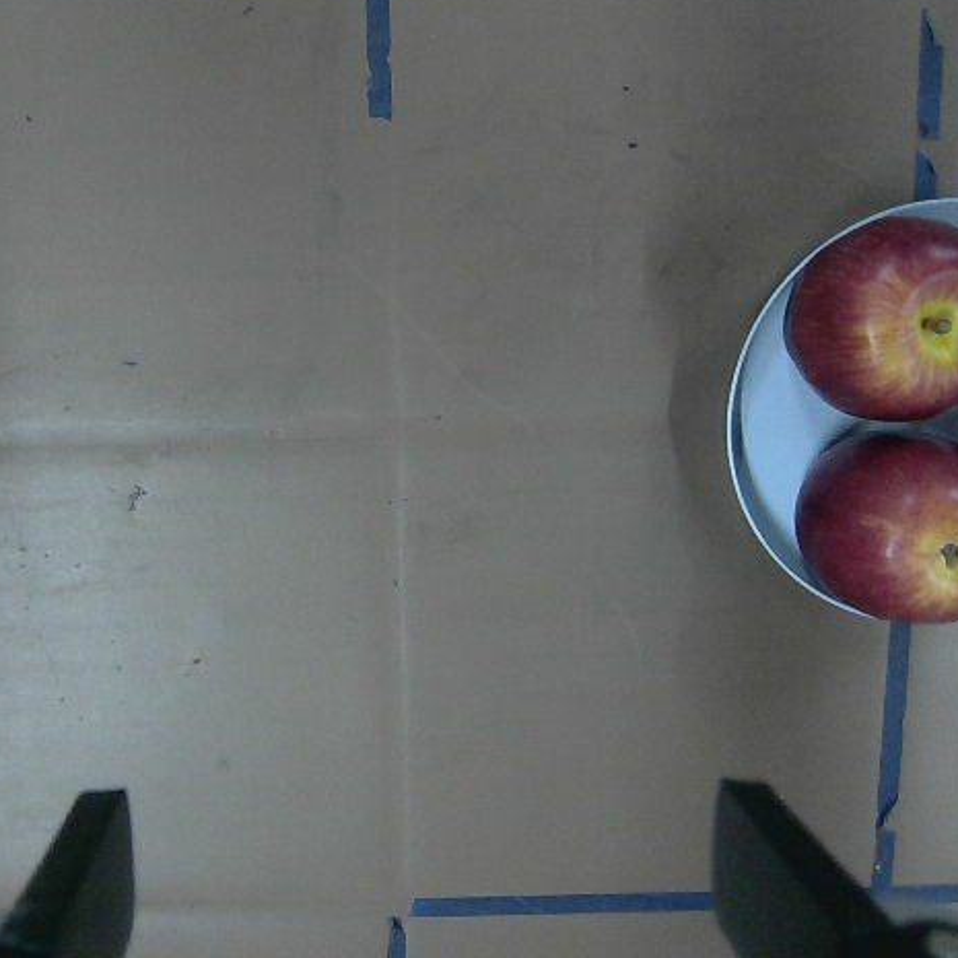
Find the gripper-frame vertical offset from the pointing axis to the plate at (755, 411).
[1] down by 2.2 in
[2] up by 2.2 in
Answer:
[2]
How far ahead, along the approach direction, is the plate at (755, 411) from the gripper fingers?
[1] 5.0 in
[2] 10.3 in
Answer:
[2]
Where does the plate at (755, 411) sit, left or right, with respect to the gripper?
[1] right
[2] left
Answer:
[1]
